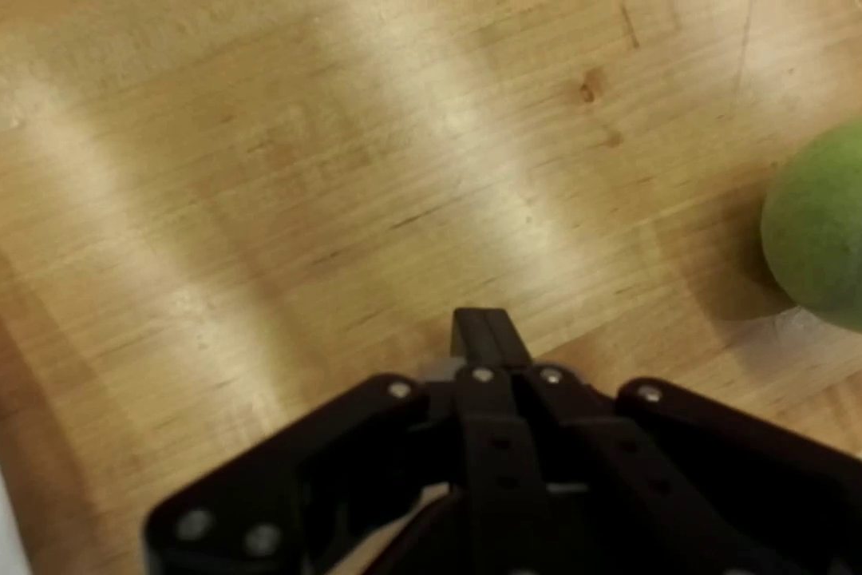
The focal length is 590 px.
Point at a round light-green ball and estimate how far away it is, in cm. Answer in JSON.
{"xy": [839, 228], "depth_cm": 15.5}
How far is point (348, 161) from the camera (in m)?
0.191
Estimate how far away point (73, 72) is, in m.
0.183
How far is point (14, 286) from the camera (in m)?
0.182
